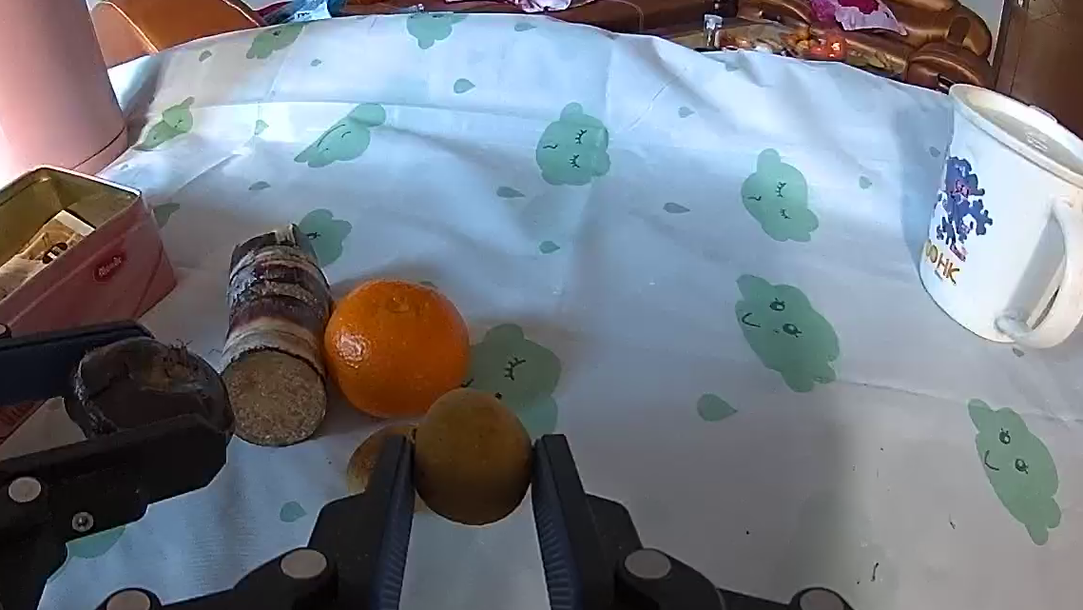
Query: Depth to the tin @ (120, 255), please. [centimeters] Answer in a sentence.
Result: The estimated depth of the tin @ (120, 255) from the camera is 22.0 cm.
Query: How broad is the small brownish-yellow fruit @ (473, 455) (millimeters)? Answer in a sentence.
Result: For the small brownish-yellow fruit @ (473, 455), the width is 23 mm.
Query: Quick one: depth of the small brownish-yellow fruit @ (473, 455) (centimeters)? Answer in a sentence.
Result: The camera sees the small brownish-yellow fruit @ (473, 455) at a depth of 10.9 cm.
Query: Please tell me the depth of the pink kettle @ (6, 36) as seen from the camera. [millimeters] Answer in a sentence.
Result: The z-distance from the camera to the pink kettle @ (6, 36) is 283 mm.
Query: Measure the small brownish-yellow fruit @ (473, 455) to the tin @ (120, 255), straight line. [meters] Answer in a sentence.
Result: A string stretched from the small brownish-yellow fruit @ (473, 455) to the tin @ (120, 255) would measure 0.194 m.
